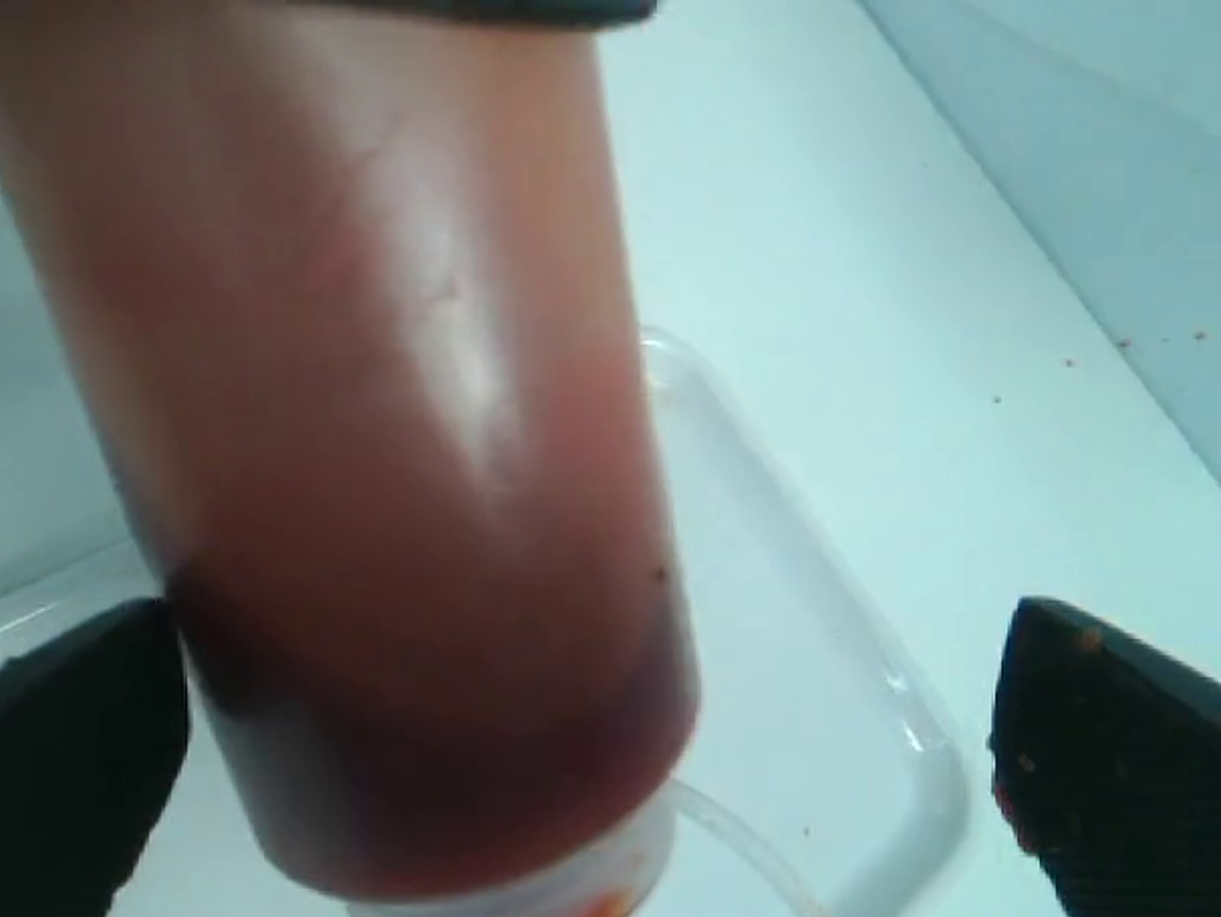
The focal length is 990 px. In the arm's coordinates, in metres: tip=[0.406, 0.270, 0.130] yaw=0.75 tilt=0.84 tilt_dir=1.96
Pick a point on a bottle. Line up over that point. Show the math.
Bottle: pixel (377, 446)
Going straight down, the gripper lands at: (343, 799)
Error right in the image ≈ -0.033 m (as if seen from straight overhead; perspective puts the point's pixel right of the landing spot)
Error up in the image ≈ 0.019 m
Image right, in the arm's axes = (cos(yaw), sin(yaw)) = (cos(0.75), sin(0.75)) = (0.732, 0.682)
Image up, in the arm's axes = (-sin(yaw), cos(yaw)) = (-0.682, 0.732)
Move = error right · image right + error up · image up = -0.033 · (0.732, 0.682) + 0.019 · (-0.682, 0.732) = (-0.037, -0.009) m
Target = tip + move = (0.406, 0.270) + (-0.037, -0.009) = (0.369, 0.261) m
Distance to move = √((-0.037)² + (-0.009)²) = 0.038 m
Lined up to begin with (within 0.02 m)? 0.038 ≥ 0.02, so no
